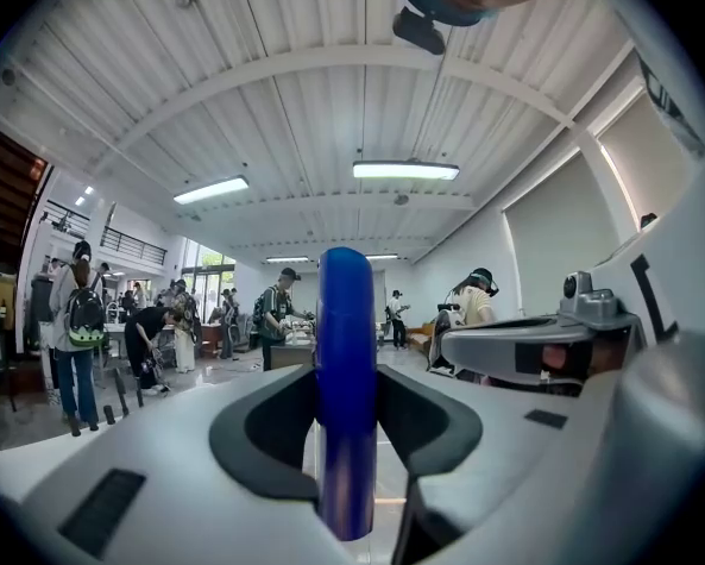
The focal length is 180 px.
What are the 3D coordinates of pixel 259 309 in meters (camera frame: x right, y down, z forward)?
(-1.187, 0.359, 2.133)

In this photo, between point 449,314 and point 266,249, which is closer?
point 449,314

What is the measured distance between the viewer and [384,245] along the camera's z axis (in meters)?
4.611

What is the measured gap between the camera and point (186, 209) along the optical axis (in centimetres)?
240.3

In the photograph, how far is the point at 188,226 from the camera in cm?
288.7

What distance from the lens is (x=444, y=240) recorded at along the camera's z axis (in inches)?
165.52

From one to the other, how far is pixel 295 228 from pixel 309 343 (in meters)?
2.623

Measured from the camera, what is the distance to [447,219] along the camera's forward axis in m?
3.448

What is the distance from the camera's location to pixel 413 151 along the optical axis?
173.6 cm

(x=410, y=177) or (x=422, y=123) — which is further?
(x=410, y=177)

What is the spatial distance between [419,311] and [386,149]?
4.926 m

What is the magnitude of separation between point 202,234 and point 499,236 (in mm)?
6001

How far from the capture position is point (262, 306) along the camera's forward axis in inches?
82.83

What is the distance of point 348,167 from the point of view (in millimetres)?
2023

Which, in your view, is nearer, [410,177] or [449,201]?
[410,177]

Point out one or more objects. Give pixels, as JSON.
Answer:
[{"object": "blue bottle", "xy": [347, 390]}]

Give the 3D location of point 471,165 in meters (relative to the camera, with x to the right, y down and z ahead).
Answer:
(1.605, -1.541, 1.894)

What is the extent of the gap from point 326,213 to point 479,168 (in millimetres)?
2574
